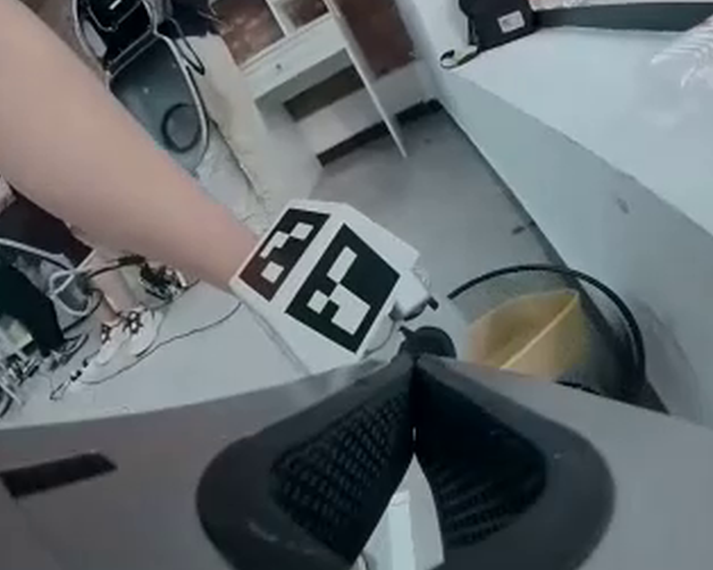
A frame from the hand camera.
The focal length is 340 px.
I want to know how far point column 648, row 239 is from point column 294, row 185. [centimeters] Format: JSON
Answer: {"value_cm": 165.8}
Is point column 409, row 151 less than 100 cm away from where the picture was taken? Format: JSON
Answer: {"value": false}
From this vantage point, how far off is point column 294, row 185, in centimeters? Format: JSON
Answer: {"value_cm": 170.1}
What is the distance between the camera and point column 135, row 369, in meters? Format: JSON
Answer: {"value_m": 1.394}
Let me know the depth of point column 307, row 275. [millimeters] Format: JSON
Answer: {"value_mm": 170}
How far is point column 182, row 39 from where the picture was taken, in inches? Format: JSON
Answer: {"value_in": 33.7}
